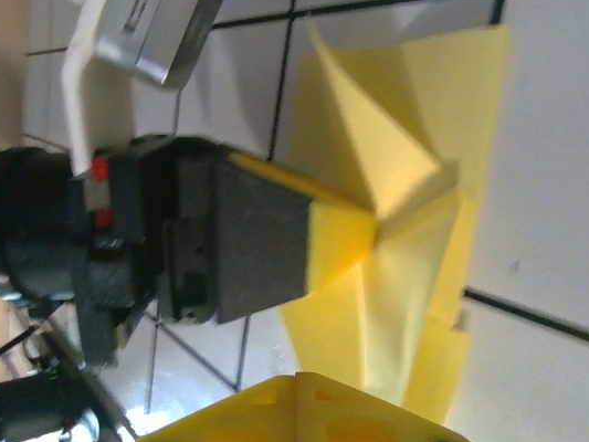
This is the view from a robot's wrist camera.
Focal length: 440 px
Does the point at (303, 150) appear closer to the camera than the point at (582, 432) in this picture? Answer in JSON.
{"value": false}

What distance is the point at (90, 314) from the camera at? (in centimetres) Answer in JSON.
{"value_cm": 12.5}

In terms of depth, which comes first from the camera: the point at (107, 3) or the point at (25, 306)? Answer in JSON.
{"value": "point at (107, 3)"}

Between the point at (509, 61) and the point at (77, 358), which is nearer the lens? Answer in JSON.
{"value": "point at (509, 61)"}

